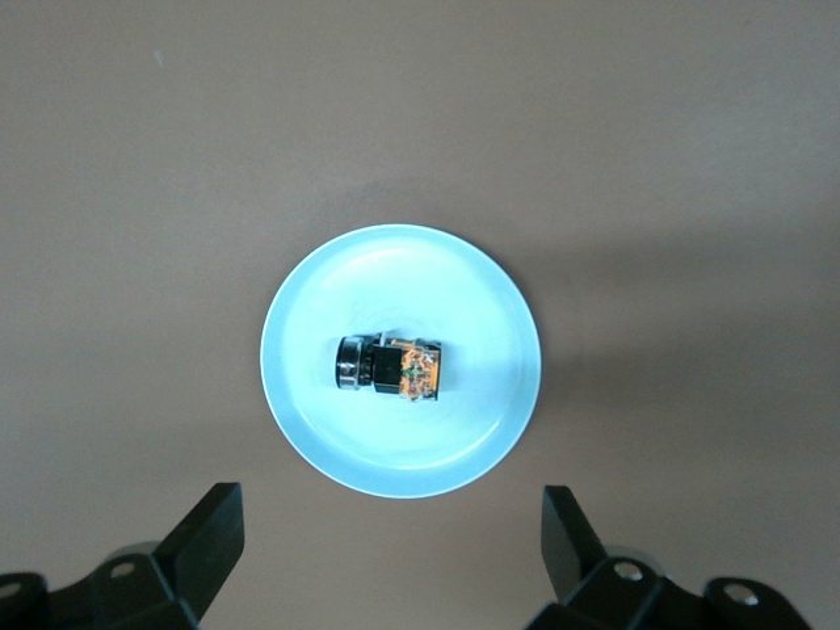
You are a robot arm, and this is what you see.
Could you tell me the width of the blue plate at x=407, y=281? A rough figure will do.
For the blue plate at x=407, y=281, the width is 7 inches.

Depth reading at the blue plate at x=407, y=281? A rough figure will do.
In this image, the depth of the blue plate at x=407, y=281 is roughly 13 inches.

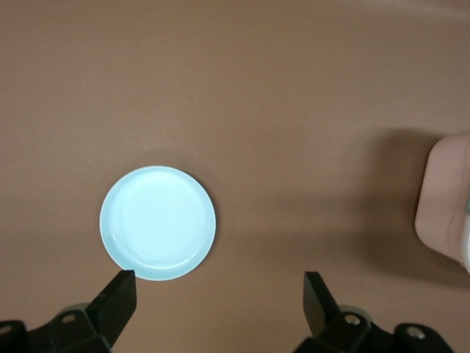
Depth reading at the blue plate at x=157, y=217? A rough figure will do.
In this image, the depth of the blue plate at x=157, y=217 is roughly 19 inches.

